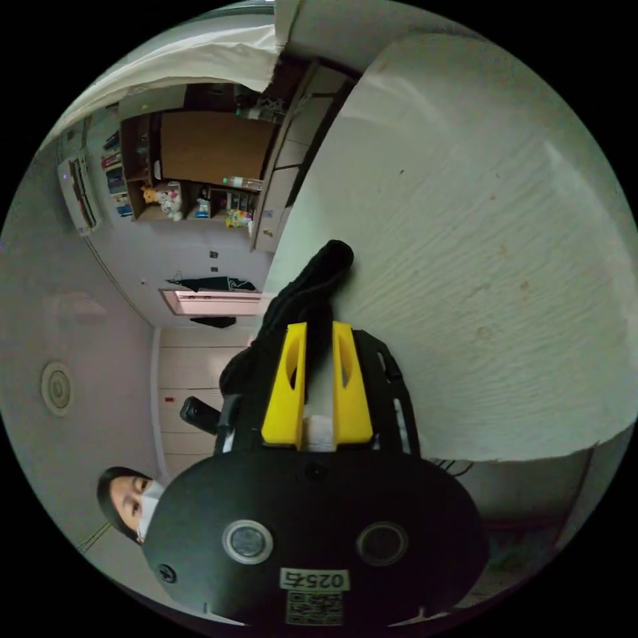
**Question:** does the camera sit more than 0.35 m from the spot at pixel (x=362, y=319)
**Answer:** No.

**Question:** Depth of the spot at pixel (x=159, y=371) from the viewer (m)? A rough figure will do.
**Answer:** Looks like 3.1 m.

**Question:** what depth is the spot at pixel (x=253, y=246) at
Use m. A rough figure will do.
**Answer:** Maybe 1.5 m.

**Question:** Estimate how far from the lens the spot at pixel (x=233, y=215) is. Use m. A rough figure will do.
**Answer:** It's roughly 1.4 m from the lens.

